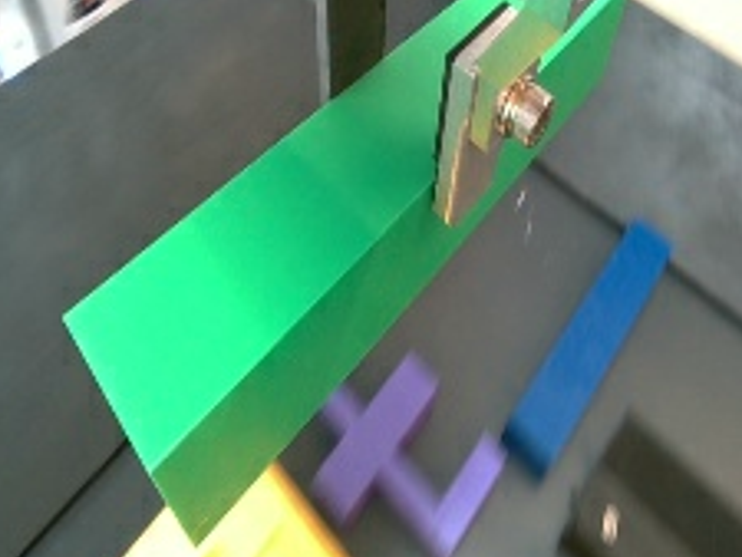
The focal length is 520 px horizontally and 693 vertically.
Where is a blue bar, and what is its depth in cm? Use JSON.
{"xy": [562, 390], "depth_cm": 38.4}
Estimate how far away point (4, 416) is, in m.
0.351
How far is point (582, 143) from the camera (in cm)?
51.7
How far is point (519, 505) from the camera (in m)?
0.382
